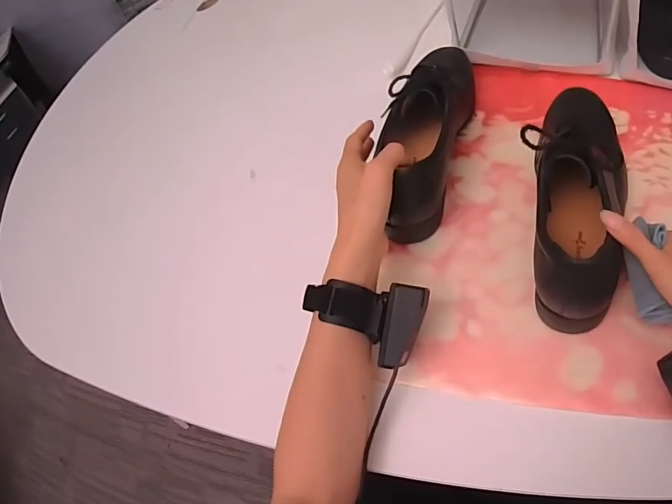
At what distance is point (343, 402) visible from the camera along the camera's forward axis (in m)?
0.362

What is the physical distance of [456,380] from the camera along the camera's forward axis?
15.40 inches

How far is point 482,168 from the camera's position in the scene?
499mm

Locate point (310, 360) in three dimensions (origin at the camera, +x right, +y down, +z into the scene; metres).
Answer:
(-0.023, 0.085, 0.372)

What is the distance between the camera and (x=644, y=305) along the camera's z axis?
325 millimetres

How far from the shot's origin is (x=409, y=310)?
37.3 centimetres

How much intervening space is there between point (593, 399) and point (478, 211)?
22.5 centimetres

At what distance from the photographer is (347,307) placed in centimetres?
37.6

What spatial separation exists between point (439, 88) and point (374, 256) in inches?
7.29

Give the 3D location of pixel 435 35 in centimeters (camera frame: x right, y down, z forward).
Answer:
(12.6, -31.8, 63.0)

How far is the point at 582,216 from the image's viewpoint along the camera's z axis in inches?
15.27

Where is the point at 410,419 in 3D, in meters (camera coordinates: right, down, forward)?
(0.059, 0.143, 0.382)

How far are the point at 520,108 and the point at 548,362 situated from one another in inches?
12.70

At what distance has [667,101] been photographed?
46.4 cm

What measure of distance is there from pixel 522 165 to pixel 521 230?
8.5 centimetres

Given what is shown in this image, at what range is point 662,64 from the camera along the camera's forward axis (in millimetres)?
472
